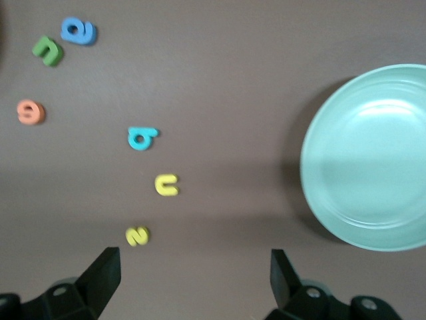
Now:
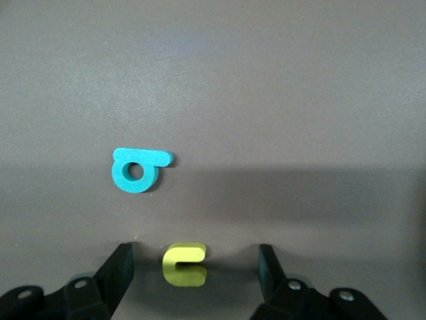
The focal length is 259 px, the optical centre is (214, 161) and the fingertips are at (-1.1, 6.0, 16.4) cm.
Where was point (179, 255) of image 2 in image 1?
[163, 180]
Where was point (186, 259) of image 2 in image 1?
[167, 182]
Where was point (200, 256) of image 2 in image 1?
[175, 180]
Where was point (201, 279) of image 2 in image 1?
[175, 191]
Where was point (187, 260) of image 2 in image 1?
[168, 182]
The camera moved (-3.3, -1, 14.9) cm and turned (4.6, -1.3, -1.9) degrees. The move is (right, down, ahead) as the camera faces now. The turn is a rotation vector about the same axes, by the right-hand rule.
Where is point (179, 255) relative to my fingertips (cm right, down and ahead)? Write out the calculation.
Match in image 1: (163, 180)
Lens distortion: small
Corrected for the turn = (163, 180) rotated by (-4.6, 1.3, 1.9) degrees = (168, 199)
Disparity in y = 199 - 255 = -56 px
Pixels from centre = 199 - 161 = 38 px
Depth = (focal length * move down - pixels from centre * move ahead) / disparity = (259 * (-1) - 38 * 14.9) / (-56) = (-259 - 566.2) / (-56) = -825.2 / (-56) = 14.7 cm
Right of the camera = (x - centre x) * depth / focal length = (179 - 214) * 14.7 / 259 = -2.0 cm
Down from the camera = (y - centre y) * depth / focal length = (255 - 161) * 14.7 / 259 = 5.3 cm
Offset = (right, down, depth) - fingertips = (-2.0, 5.3, 14.7) - (-1.1, 6.0, 16.4) = (-0.9, -0.7, -1.7) cm
Between the fingers? yes
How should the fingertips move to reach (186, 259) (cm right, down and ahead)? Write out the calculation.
Match in image 1: (167, 182)
Lens distortion: small
Corrected for the turn = (167, 182) rotated by (-4.6, 1.3, 1.9) degrees = (172, 201)
Disparity in y = 201 - 259 = -58 px
Pixels from centre = 201 - 161 = 40 px
Depth = (focal length * move down - pixels from centre * move ahead) / disparity = (259 * (-1) - 40 * 14.9) / (-58) = (-259 - 596) / (-58) = -855 / (-58) = 14.7 cm
Right of the camera = (x - centre x) * depth / focal length = (186 - 214) * 14.7 / 259 = -1.6 cm
Down from the camera = (y - centre y) * depth / focal length = (259 - 161) * 14.7 / 259 = 5.6 cm
Offset = (right, down, depth) - fingertips = (-1.6, 5.6, 14.7) - (-1.1, 6.0, 16.4) = (-0.5, -0.4, -1.7) cm
Between the fingers? yes
